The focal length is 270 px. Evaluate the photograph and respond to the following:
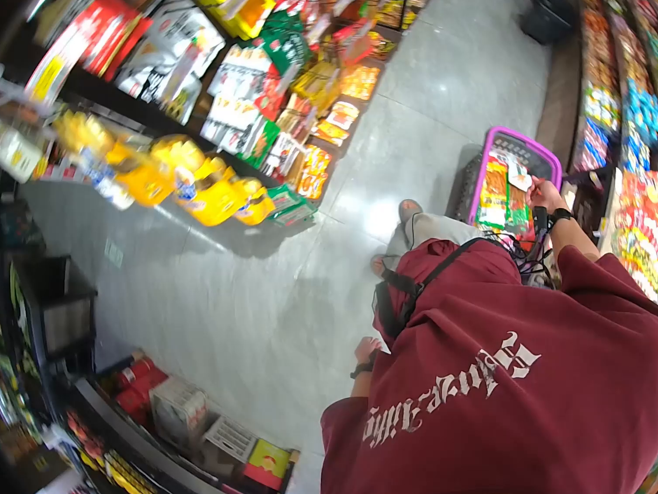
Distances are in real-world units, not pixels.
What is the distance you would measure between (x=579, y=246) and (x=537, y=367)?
34.1 cm

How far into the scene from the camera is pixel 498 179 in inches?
38.82

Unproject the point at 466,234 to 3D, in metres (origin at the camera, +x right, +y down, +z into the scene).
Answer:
(0.297, -0.029, 0.530)

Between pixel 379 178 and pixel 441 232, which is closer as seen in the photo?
pixel 441 232

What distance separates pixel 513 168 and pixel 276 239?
1.270m

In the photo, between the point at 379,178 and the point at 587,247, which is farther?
the point at 379,178

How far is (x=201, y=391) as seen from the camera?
1514mm

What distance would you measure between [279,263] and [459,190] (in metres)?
1.035

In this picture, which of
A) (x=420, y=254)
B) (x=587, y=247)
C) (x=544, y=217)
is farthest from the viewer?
(x=420, y=254)

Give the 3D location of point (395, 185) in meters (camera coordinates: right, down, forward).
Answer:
(0.345, -0.321, 1.353)

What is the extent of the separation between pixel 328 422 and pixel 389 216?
1.104 meters

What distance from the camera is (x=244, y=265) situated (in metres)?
1.503

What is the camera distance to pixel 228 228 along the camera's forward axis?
1.482 m

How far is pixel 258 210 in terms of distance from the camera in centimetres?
59.6

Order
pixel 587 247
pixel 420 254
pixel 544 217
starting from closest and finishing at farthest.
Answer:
pixel 587 247
pixel 544 217
pixel 420 254

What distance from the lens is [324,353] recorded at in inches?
58.14

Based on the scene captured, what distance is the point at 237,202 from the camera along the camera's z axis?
387 millimetres

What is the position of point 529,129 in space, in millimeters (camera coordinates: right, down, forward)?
(1150, -702, 1127)

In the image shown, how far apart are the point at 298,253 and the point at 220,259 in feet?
1.609

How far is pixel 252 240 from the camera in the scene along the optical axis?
1480 mm

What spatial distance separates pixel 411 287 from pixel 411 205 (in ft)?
2.895

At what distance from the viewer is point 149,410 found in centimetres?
121.9

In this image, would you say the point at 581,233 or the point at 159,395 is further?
the point at 159,395
